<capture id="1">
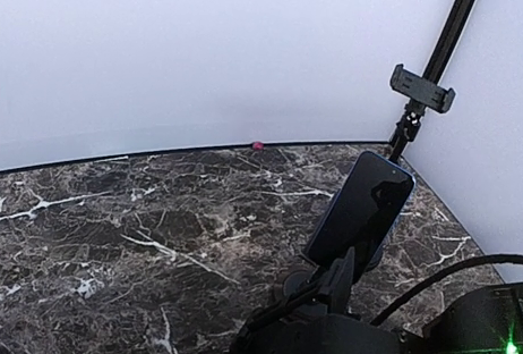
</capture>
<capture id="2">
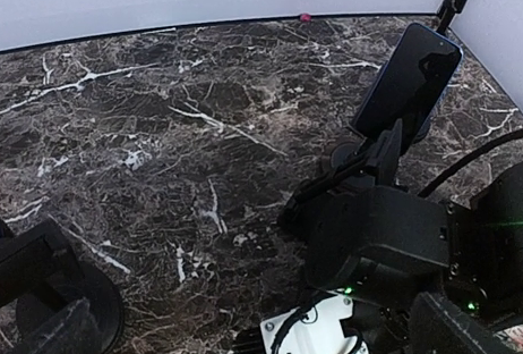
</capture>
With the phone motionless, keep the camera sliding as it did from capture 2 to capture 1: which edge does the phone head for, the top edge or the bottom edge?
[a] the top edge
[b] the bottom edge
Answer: b
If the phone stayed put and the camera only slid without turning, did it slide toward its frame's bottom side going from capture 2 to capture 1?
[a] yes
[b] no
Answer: b
